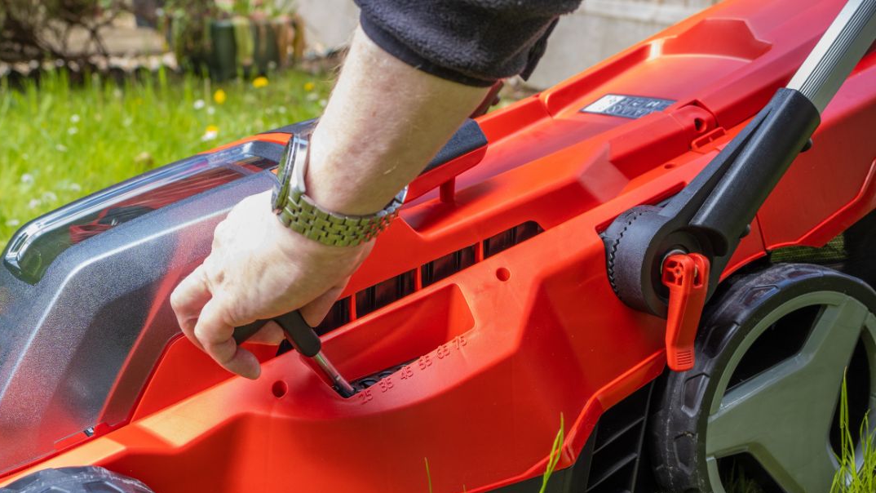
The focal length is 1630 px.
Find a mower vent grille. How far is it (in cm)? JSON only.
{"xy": [424, 276], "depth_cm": 118.2}
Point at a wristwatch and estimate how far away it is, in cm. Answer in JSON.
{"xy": [317, 215], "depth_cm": 91.2}
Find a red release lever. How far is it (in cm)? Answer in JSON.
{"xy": [684, 305], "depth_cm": 113.3}
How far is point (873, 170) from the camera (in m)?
1.292
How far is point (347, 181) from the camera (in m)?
0.907
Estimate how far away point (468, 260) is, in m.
1.199
